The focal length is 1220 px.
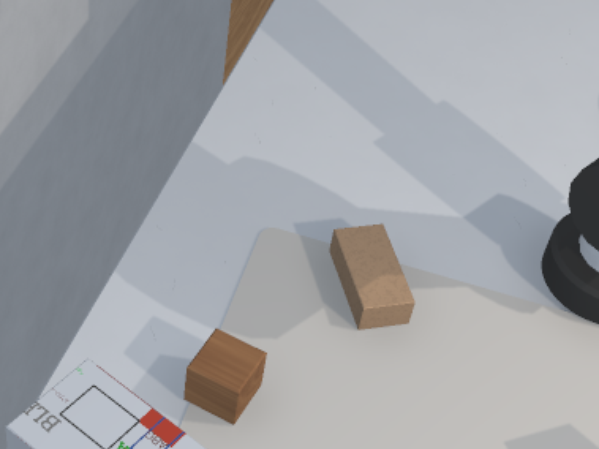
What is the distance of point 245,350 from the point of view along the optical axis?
855 mm

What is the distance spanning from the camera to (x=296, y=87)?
1121 mm

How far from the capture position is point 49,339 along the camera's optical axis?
5.502 feet

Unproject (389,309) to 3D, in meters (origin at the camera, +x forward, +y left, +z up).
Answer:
(0.923, -0.068, -0.064)

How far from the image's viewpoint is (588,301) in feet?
3.123

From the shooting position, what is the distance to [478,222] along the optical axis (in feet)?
3.386

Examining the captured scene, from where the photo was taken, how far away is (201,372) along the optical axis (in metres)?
0.838

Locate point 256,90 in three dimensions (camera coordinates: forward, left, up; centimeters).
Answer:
(111.1, 3.9, 12.1)

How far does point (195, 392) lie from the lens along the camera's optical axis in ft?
2.808

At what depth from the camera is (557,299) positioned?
976mm

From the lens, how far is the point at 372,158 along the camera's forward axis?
3.506 ft
